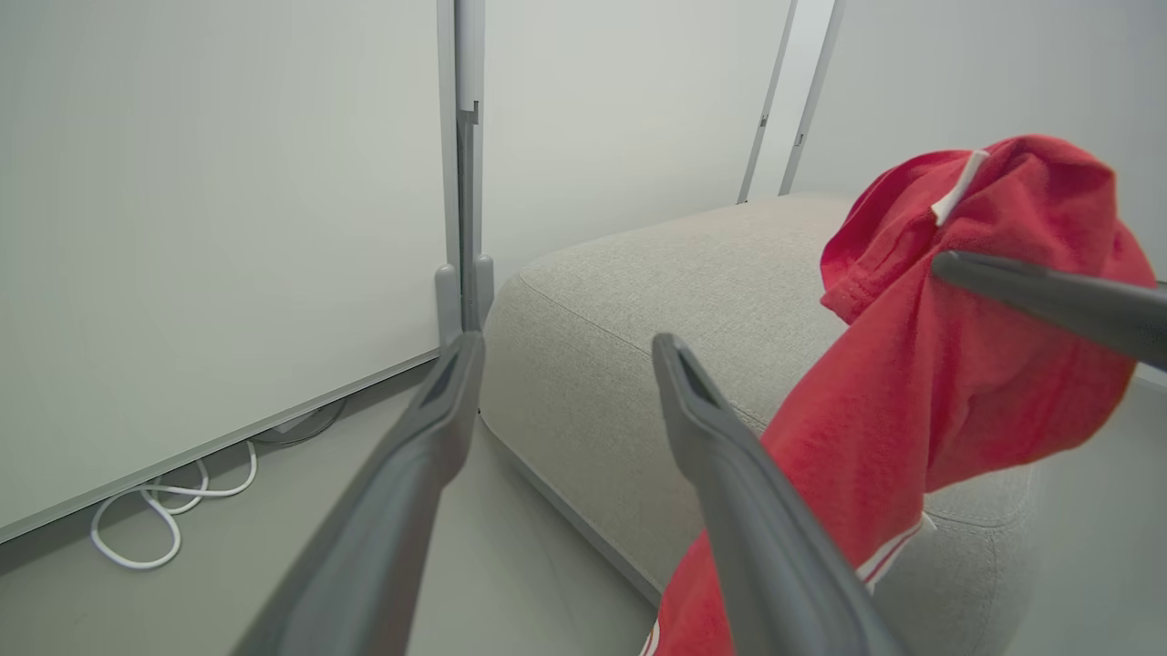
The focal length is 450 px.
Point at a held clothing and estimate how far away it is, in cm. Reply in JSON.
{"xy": [911, 400], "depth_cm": 15.6}
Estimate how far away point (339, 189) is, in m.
0.575
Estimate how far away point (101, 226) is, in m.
0.415
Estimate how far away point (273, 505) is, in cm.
58.6
